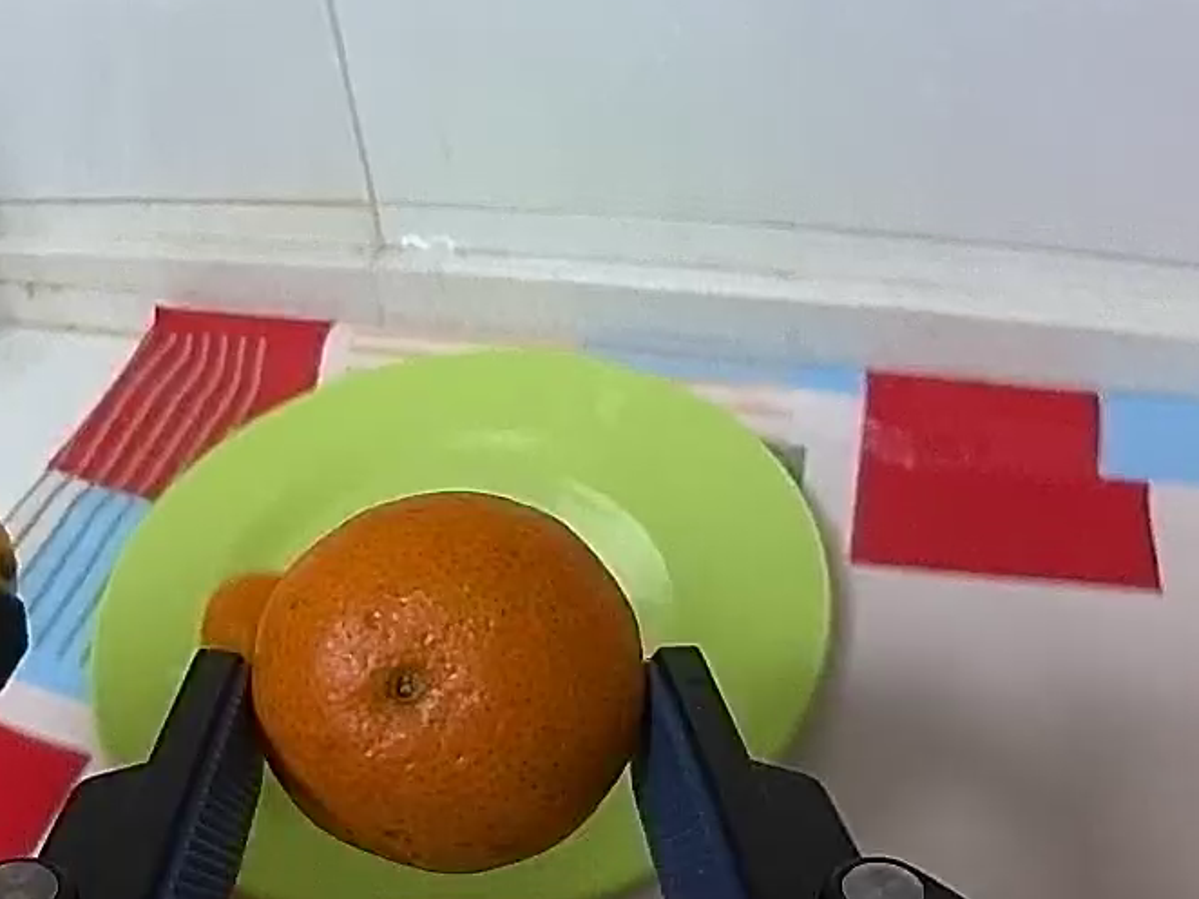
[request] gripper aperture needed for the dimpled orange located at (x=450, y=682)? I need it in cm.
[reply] 3.8 centimetres
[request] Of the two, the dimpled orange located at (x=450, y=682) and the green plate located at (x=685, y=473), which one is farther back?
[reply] The green plate
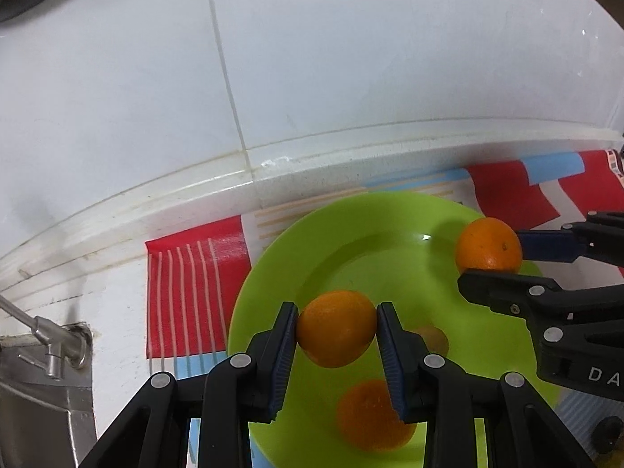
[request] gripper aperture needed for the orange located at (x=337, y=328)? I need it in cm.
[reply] 3.3 centimetres
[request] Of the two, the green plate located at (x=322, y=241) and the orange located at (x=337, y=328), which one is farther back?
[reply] The green plate
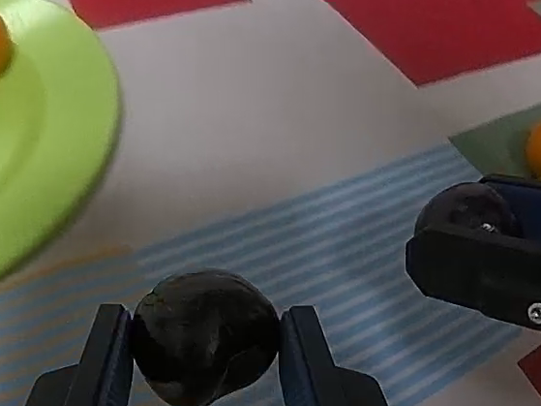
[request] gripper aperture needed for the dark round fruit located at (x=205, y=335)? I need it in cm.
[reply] 2.9 centimetres
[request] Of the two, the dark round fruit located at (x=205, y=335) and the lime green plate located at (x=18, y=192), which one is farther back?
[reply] The lime green plate
